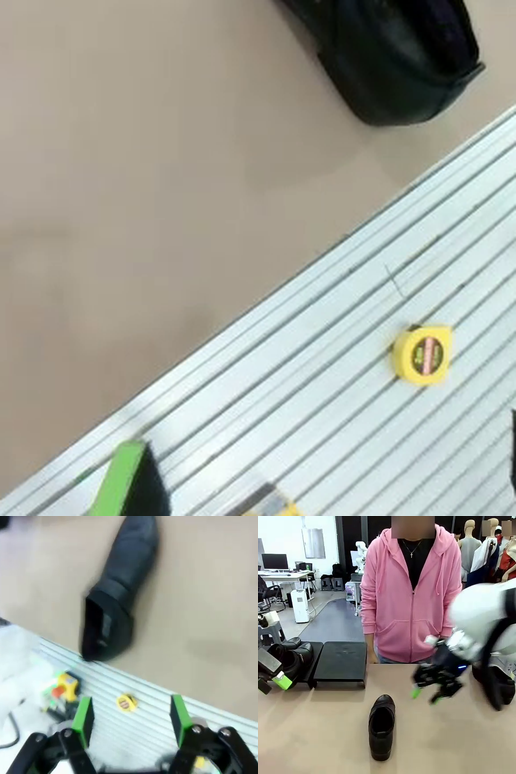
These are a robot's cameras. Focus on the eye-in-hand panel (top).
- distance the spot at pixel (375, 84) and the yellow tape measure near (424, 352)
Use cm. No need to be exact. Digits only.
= 32
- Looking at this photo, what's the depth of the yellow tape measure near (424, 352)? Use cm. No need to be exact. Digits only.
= 62
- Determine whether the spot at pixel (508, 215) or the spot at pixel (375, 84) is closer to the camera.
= spot at pixel (375, 84)
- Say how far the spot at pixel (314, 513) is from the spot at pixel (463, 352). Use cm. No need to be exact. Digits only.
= 23
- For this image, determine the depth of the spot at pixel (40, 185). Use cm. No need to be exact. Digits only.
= 38
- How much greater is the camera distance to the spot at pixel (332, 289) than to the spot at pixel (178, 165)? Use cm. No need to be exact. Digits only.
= 20
